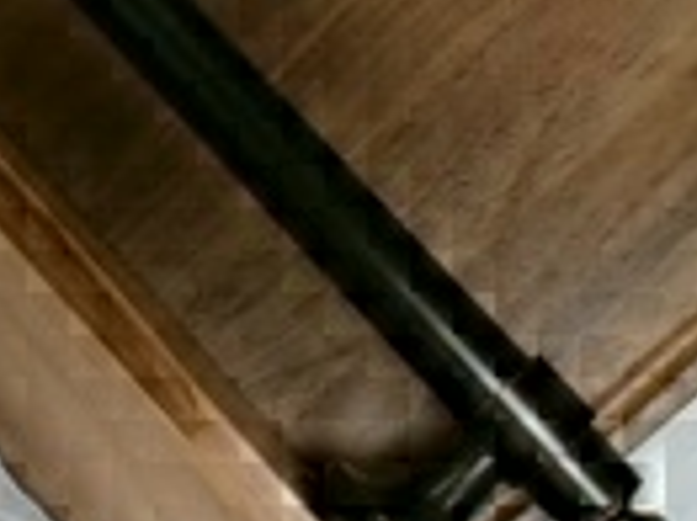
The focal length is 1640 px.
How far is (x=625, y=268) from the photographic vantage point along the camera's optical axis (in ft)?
1.447

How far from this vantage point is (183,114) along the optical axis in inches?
14.96

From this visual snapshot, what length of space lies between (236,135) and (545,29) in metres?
0.111

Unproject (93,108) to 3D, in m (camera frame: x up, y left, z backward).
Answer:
(0.042, 0.070, -0.446)

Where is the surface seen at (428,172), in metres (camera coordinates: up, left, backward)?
(0.024, -0.022, -0.445)

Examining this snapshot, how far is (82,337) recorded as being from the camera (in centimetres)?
34.6

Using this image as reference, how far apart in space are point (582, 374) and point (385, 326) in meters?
0.086

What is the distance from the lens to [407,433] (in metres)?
0.437

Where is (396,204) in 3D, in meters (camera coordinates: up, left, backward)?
(0.015, -0.013, -0.445)

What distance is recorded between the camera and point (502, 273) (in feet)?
1.451

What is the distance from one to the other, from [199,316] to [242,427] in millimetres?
93

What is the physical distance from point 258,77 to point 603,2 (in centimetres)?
11.5

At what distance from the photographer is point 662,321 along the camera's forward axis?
17.32 inches

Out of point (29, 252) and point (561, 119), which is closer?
point (29, 252)

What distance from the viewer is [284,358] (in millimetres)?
440

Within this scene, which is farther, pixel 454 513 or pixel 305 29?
pixel 305 29

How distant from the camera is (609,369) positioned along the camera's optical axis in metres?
0.440

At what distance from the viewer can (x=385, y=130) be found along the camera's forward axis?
0.447 m

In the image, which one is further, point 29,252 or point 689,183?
point 689,183

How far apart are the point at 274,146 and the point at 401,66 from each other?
83 mm

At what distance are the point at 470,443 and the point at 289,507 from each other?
4.9 cm
